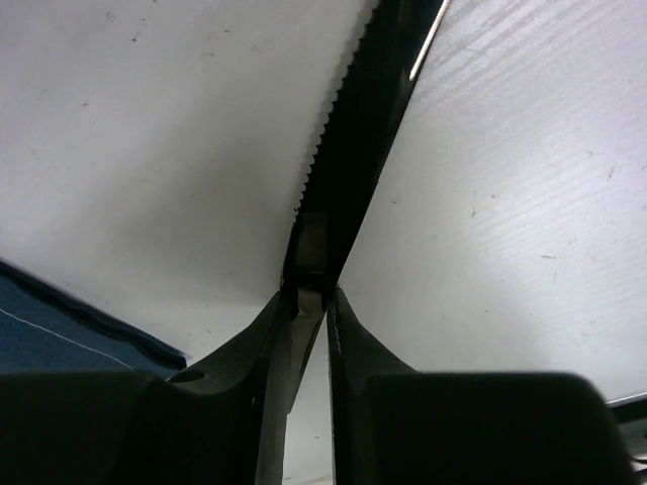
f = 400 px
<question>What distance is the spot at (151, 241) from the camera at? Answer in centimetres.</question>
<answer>approx. 12.6 centimetres</answer>
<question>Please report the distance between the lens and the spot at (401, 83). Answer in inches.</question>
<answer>approx. 3.6 inches</answer>
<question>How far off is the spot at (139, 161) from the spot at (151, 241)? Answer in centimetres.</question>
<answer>approx. 3.0 centimetres</answer>
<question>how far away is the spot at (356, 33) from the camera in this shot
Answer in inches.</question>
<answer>approx. 3.4 inches</answer>
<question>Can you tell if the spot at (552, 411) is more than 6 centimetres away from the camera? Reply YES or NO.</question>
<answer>NO</answer>
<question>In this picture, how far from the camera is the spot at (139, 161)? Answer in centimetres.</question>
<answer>approx. 10.6 centimetres</answer>
